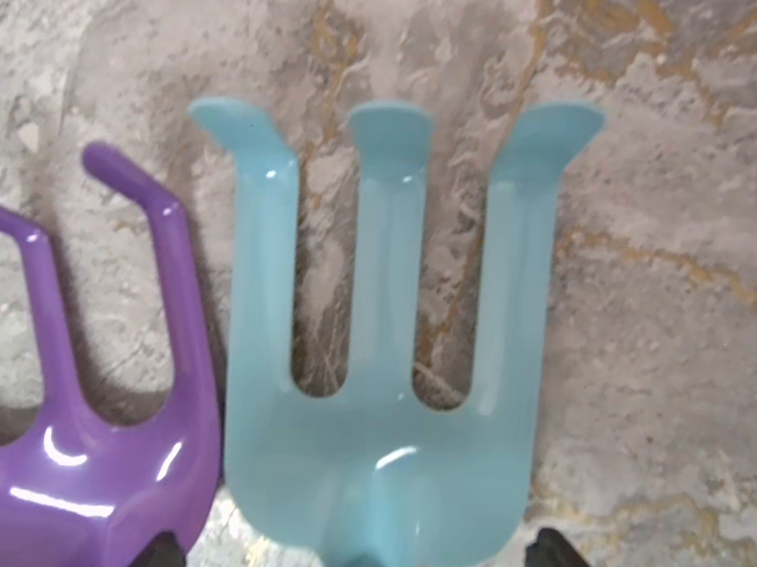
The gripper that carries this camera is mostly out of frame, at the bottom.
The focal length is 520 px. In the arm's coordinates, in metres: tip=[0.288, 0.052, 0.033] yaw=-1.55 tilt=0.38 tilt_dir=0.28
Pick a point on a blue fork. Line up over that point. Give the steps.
Blue fork: at (373, 387)
Where the gripper would land: (372, 509)
Error right in the image ≈ 0.000 m
Error up in the image ≈ 0.025 m
Image right, in the arm's axes = (cos(yaw), sin(yaw)) = (cos(-1.55), sin(-1.55)) = (0.021, -1.000)
Image up, in the arm's axes = (-sin(yaw), cos(yaw)) = (1.000, 0.021)
Move = error right × image right + error up × image up = 0.000 × (0.021, -1.000) + 0.025 × (1.000, 0.021) = (0.025, 0.001) m
New position = tip + move = (0.288, 0.052) + (0.025, 0.001) = (0.313, 0.053) m
Distance to move = √(0.025² + 0.001²) = 0.025 m
Lined up to begin with (within 0.02 m)? 0.025 ≥ 0.02, so no
